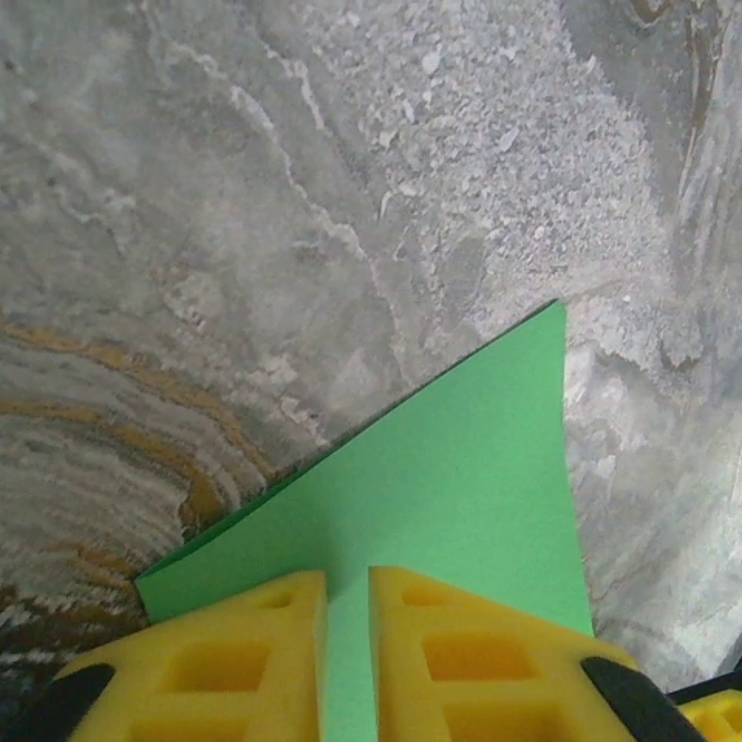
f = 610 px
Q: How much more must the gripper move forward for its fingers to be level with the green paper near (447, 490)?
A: 2.1 centimeters
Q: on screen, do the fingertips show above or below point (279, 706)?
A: above
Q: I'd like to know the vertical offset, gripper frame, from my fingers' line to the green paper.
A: 0.5 centimeters up
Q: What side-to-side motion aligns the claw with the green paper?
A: 1.9 centimeters to the right
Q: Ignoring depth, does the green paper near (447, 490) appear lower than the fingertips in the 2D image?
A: no
